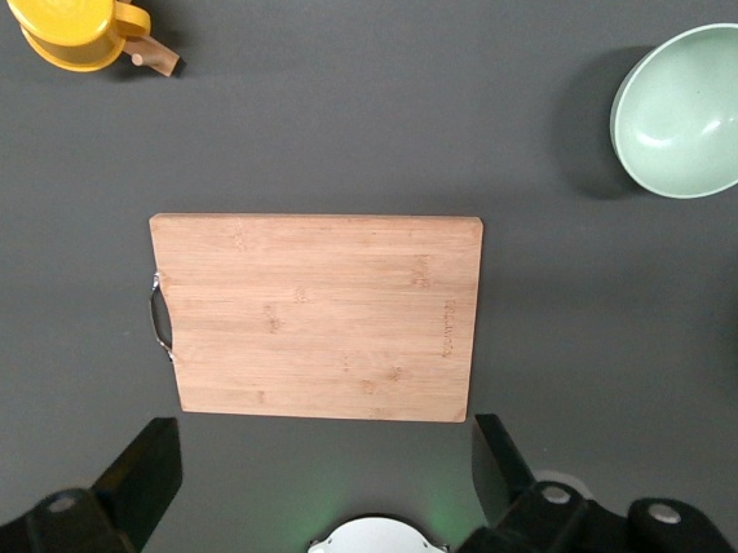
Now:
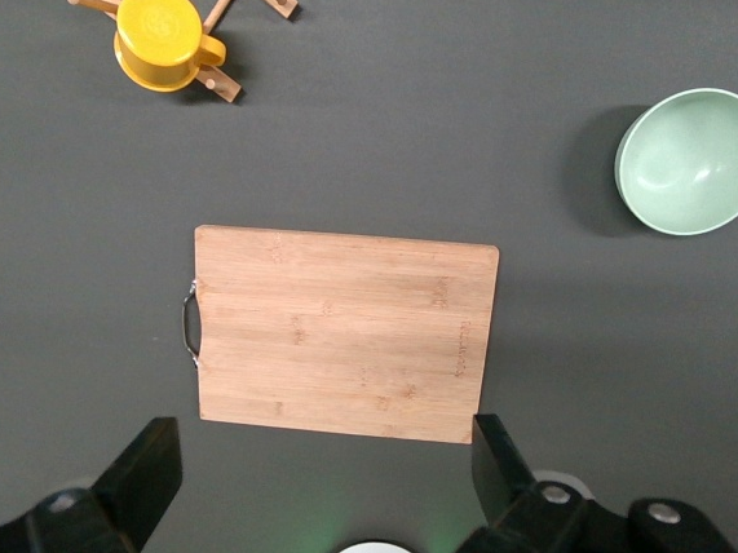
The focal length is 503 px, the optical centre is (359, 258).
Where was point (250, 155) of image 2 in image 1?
[199, 134]
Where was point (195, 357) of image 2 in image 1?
[169, 350]
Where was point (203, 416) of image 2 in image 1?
[185, 408]
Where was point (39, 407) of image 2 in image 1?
[19, 406]
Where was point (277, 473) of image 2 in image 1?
[267, 457]
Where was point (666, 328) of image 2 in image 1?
[669, 295]
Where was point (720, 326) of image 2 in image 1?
[729, 289]
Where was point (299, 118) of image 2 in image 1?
[248, 88]
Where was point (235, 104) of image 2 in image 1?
[175, 76]
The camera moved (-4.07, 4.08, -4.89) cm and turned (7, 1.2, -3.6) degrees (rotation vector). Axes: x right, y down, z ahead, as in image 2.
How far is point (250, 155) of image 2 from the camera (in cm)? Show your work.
Match in image 1: (199, 134)
Lens distortion: small
Corrected for the turn = (199, 134) rotated by (-7, -1.2, 3.6) degrees = (197, 187)
Shift in x = 197 - 250 = -53 px
Pixels from centre = 197 - 359 = -162 px
Depth = (focal length · move right - pixels from centre · move ahead) / shift = (503 · (-4.07) - (-162) · (-4.89)) / (-53) = (-2047.21 - 792.18) / (-53) = -2839.39 / (-53) = 53.6 cm
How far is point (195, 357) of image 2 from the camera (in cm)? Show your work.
Match in image 1: (169, 350)
Lens distortion: small
Corrected for the turn = (169, 350) rotated by (-7, -1.2, 3.6) degrees = (143, 403)
Shift in x = 143 - 195 = -52 px
Pixels from centre = 143 - 359 = -216 px
Depth = (focal length · move right - pixels from centre · move ahead) / shift = (503 · (-4.07) - (-216) · (-4.89)) / (-52) = (-2047.21 - 1056.24) / (-52) = -3103.45 / (-52) = 59.7 cm
